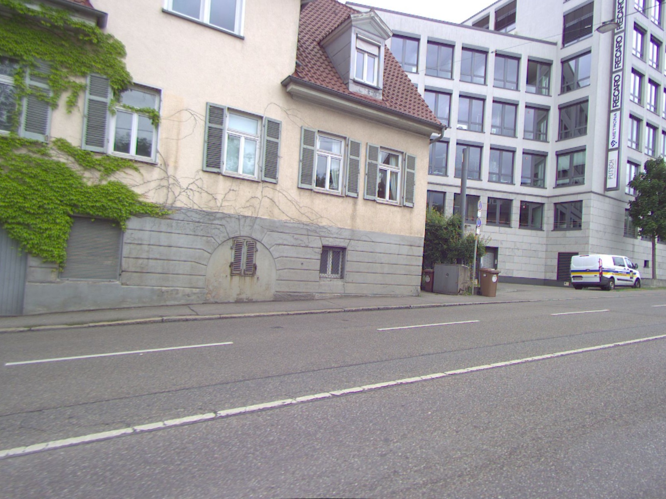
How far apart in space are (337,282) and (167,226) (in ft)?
17.8

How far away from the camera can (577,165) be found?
34.3 m

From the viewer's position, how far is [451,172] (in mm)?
29717

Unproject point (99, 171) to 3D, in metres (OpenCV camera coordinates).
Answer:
(-5.54, -1.78, 9.67)

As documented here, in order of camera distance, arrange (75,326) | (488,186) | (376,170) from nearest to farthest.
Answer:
1. (75,326)
2. (376,170)
3. (488,186)

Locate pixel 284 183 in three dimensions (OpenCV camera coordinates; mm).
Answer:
(-1434, -1893, 12193)

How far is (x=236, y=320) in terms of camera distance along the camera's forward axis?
880 centimetres

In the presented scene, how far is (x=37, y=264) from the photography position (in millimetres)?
9075

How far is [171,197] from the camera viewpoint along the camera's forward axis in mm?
10487

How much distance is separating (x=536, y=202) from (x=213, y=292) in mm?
28968

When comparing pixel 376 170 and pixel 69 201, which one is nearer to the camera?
pixel 69 201

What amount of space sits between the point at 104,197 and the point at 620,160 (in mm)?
34705

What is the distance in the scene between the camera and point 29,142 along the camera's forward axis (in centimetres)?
897

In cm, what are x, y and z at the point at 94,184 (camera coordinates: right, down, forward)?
(-561, -147, 959)

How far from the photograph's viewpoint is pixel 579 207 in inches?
1146

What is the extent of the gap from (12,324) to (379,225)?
33.3 feet

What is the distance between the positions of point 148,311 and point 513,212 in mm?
28110

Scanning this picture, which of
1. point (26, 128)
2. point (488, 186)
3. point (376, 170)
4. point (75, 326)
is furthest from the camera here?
point (488, 186)

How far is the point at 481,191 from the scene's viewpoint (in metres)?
30.2

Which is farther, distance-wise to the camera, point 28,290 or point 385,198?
point 385,198

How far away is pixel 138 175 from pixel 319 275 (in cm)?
580

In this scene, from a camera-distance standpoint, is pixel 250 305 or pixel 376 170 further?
pixel 376 170

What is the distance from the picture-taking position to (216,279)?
1120 cm
